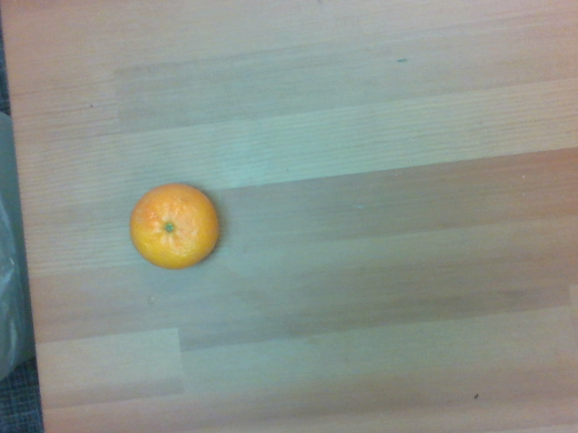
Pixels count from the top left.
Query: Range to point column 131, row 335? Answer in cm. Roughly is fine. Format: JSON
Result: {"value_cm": 44}
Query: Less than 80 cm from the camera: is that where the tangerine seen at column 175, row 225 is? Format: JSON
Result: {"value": true}
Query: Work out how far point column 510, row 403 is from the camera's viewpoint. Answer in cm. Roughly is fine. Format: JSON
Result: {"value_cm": 43}
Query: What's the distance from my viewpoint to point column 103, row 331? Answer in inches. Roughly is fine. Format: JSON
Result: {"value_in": 17}
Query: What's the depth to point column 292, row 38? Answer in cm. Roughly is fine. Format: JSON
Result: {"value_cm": 44}
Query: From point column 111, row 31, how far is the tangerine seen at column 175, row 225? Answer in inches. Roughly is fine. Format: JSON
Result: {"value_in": 6}
